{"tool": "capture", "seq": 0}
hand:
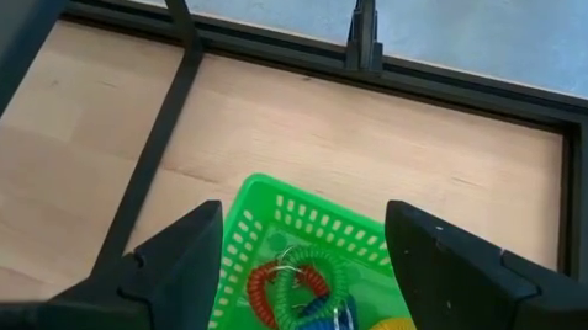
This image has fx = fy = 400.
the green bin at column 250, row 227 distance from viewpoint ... 24.4 centimetres.
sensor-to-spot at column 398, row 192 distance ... 28.0 centimetres.
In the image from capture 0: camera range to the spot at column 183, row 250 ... 7.3 centimetres.
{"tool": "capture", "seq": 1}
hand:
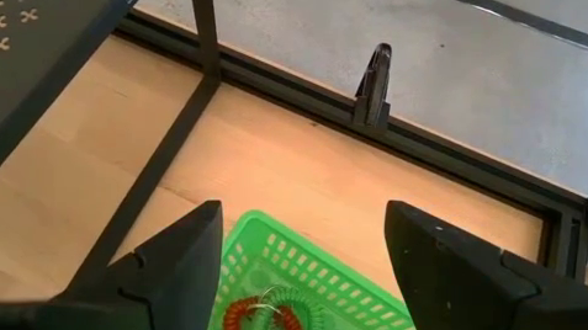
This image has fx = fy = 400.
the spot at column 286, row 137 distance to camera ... 31.3 centimetres.
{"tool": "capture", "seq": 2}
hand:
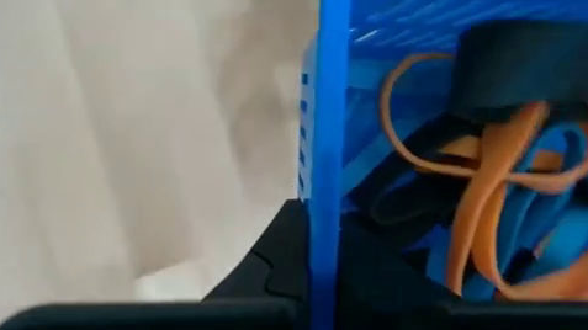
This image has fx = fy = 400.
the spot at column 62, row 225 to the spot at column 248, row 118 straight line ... 15.2 centimetres.
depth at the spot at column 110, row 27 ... 27.8 centimetres.
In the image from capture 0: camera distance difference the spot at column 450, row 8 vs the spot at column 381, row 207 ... 108.7 centimetres.
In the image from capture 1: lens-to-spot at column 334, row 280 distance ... 23.5 centimetres.
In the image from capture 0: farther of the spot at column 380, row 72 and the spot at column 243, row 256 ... The spot at column 380, row 72.
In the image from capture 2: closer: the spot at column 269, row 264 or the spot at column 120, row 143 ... The spot at column 269, row 264.
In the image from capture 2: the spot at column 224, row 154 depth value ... 30.0 centimetres.
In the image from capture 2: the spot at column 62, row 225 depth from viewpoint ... 26.8 centimetres.
